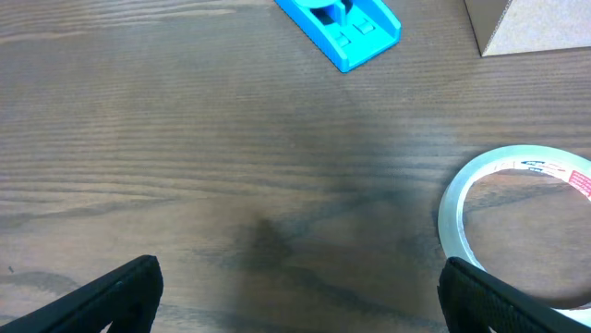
### To line the hand up with the blue plastic block, how far left or right, and how far up or down? Tell me briefly.
4.2cm right and 6.7cm up.

### If I wanted my jaws lined up with the tape roll, how far would I slide sideways? Tell me briefly.
Roughly 13.9cm right.

### Is the blue plastic block still farther away than 10cm along the line the tool tip is pointing? Reply YES or NO.
YES.

### how far ahead along the gripper direction is the tape roll
Tell me briefly.
Still 7.6cm.

